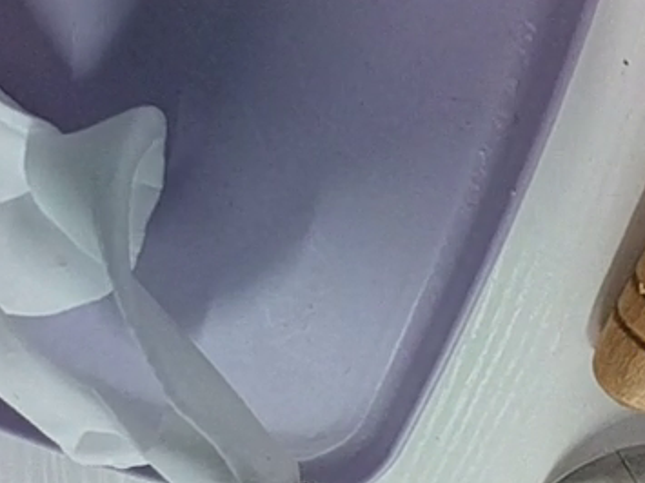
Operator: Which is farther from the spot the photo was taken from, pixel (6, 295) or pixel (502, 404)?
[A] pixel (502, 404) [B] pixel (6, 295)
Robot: [A]
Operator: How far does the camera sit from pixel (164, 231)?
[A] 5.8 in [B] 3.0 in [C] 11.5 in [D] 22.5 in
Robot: [A]
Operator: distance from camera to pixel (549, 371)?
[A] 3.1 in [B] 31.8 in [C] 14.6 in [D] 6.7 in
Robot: [D]
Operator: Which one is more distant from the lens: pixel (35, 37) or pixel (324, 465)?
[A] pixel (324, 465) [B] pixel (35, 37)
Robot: [A]
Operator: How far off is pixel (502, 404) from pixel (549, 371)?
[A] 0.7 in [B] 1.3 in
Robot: [A]
